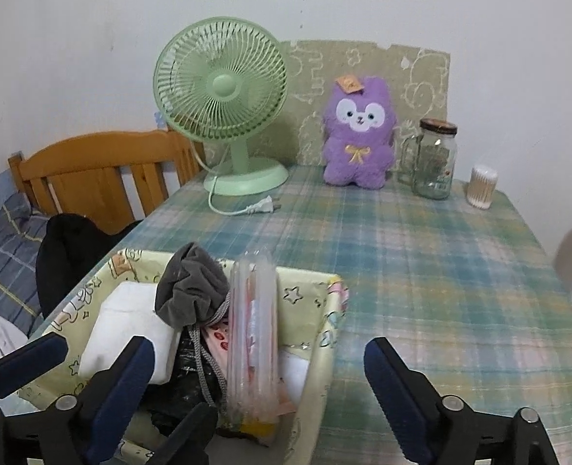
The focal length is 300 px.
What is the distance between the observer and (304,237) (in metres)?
0.43

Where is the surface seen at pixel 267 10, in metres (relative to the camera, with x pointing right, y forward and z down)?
(-0.025, 0.500, -0.463)

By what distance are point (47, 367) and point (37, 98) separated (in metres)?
1.09

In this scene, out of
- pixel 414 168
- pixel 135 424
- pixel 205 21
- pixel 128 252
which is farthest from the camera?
pixel 414 168

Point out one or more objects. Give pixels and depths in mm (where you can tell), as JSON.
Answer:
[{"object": "grey velvet pouch", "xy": [193, 291], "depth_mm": 178}, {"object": "purple plush toy", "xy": [359, 139], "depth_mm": 519}, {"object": "clear packet", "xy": [254, 330]}, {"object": "yellow cartoon-print fabric basket", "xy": [310, 437], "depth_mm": 112}]

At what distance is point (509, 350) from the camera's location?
23.6 centimetres

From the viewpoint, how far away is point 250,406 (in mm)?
155

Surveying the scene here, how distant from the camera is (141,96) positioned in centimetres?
65.4

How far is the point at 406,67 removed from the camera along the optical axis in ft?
1.67

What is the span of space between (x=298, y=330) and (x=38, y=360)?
18.9cm

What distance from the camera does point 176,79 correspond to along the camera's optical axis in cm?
40.3

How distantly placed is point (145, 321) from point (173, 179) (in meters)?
0.65

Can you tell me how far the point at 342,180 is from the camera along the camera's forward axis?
22.01 inches

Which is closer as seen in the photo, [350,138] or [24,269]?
[350,138]

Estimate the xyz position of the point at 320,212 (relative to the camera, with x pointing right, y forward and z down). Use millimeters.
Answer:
(55, 487, -33)

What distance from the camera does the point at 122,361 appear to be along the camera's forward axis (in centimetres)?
8.4

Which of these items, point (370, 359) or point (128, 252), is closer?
point (370, 359)

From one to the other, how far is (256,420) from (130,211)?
0.87m
